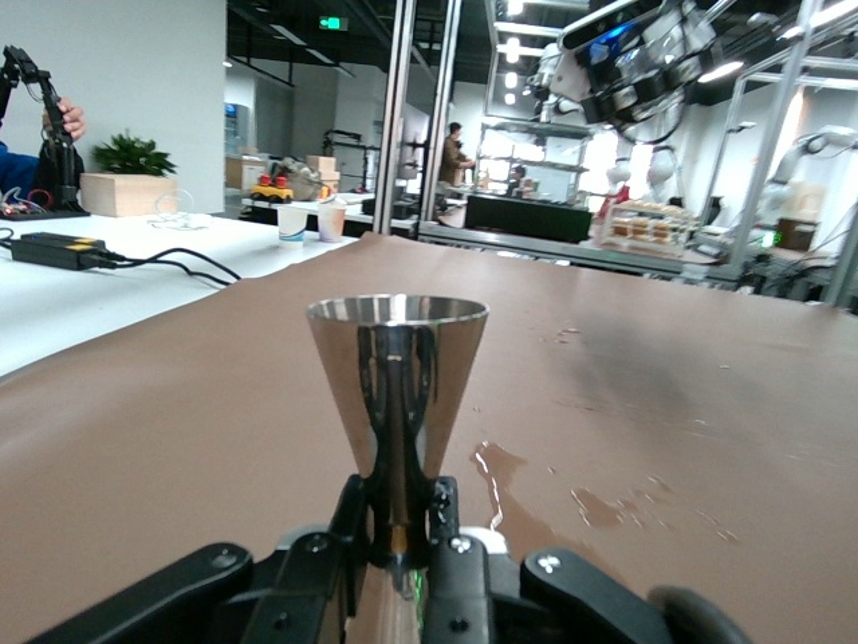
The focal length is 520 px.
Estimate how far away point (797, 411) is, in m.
0.552
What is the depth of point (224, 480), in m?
0.311
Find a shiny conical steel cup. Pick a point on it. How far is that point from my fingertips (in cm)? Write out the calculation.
Where the fingertips would meet: at (400, 524), depth ≈ 16.4 cm
Shiny conical steel cup: at (397, 354), depth ≈ 11.4 cm
Ahead = object depth - fingertip depth = 11.4 - 16.4 = -5.0 cm
Right of the fingertips ≈ 0.3 cm
Down from the fingertips ≈ -5.6 cm
Distance = sqrt(ahead^2 + right^2 + down^2) = sqrt((-5.0)^2 + 0.3^2 + (-5.6)^2) = 7.5 cm
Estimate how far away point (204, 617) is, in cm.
10.3
